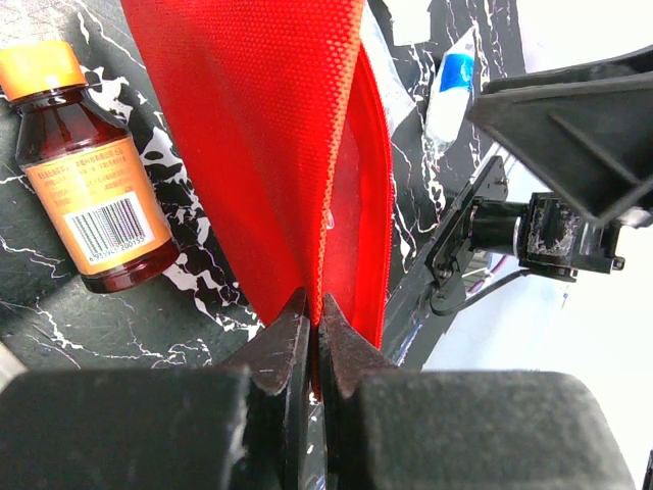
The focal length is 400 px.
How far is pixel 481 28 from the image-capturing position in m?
0.44

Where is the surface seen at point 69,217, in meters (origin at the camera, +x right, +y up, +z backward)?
(-0.099, 0.012, -0.158)

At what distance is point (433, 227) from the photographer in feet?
1.42

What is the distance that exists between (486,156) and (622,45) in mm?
239

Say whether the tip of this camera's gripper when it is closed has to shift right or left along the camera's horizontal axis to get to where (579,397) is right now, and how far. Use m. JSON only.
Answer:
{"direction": "right", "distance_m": 0.023}

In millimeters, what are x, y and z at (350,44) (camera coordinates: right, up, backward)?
(7, 42, -83)

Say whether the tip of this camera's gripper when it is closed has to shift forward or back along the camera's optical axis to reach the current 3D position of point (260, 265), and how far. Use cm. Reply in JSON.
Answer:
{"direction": "forward", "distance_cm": 2.0}

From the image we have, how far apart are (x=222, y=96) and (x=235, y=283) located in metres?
0.16

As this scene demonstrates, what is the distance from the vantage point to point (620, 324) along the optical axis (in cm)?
88.9

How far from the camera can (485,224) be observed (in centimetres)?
45.3

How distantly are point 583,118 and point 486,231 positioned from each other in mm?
288

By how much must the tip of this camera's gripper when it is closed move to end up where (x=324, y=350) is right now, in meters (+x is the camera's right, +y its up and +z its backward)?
(0.003, -0.004, 0.059)

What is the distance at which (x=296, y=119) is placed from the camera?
0.10 metres

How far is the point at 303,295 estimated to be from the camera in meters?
0.13

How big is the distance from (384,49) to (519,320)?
56.7 centimetres

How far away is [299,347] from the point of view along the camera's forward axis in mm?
90

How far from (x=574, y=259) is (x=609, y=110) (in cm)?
25.2

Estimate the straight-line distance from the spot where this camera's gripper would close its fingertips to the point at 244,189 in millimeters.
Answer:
48

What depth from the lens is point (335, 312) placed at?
11.6 centimetres

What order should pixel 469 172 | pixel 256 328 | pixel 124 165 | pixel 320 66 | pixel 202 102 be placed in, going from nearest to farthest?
pixel 320 66 < pixel 202 102 < pixel 124 165 < pixel 256 328 < pixel 469 172

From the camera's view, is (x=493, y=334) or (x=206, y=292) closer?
(x=206, y=292)

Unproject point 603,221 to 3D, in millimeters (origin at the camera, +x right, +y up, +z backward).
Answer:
(133, 13, -185)

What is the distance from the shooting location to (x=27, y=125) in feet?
0.50

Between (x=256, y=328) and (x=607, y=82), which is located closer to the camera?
(x=607, y=82)

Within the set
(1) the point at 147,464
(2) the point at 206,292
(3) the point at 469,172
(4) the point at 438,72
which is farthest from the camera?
(3) the point at 469,172

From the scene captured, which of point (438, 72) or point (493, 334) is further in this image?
point (493, 334)

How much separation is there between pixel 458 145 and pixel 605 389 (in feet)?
2.46
